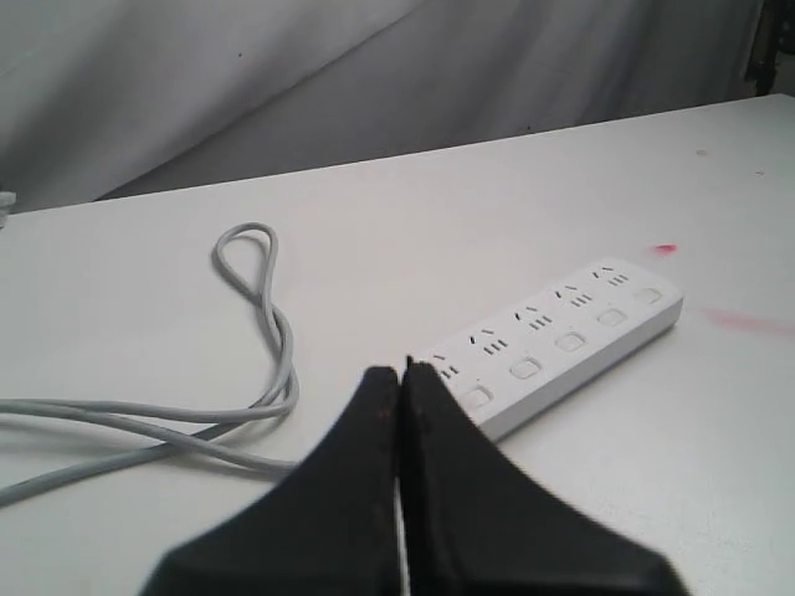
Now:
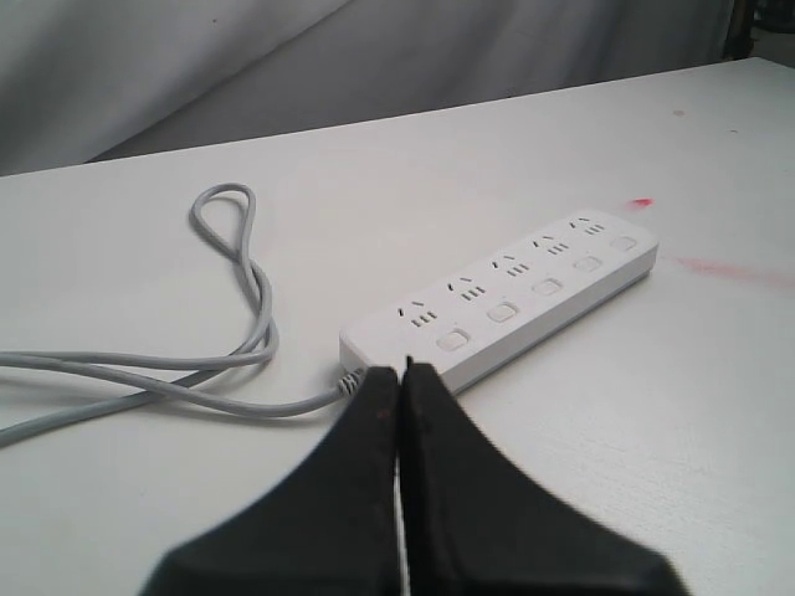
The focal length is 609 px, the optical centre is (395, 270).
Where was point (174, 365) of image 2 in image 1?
[194, 417]
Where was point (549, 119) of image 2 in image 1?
[570, 158]
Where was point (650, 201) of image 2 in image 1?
[673, 247]
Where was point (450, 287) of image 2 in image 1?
[472, 340]
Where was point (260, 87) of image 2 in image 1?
[282, 120]
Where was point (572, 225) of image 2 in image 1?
[595, 275]
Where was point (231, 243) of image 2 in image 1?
[253, 286]
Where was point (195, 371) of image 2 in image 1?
[215, 424]
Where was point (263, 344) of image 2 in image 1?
[284, 395]
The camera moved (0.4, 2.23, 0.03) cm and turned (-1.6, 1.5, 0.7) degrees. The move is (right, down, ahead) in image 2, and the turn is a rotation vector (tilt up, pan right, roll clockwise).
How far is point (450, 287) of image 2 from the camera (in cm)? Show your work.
In image 1: (472, 340)
Lens distortion: small
With the camera's turn undone = (472, 340) rotated by (1.6, -1.5, -0.7) degrees = (456, 322)
Parallax in y = 322 - 287 = 35 px
Pixels from centre = 322 - 270 = 52 px
Depth = (focal length · move down - pixels from centre · move ahead) / parallax = (609 · 2.23 - 52 · 0.03) / 35 = (1358.07 - 1.56) / 35 = 1356.51 / 35 = 38.8 cm
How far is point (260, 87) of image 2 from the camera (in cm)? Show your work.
In image 1: (282, 120)
Lens distortion: small
With the camera's turn undone = (282, 120) rotated by (1.6, -1.5, -0.7) degrees = (263, 102)
Parallax in y = 102 - 87 = 15 px
Pixels from centre = 102 - 270 = -168 px
Depth = (focal length · move down - pixels from centre · move ahead) / parallax = (609 · 2.23 - (-168) · 0.03) / 15 = (1358.07 - (-5.04)) / 15 = 1363.11 / 15 = 90.9 cm
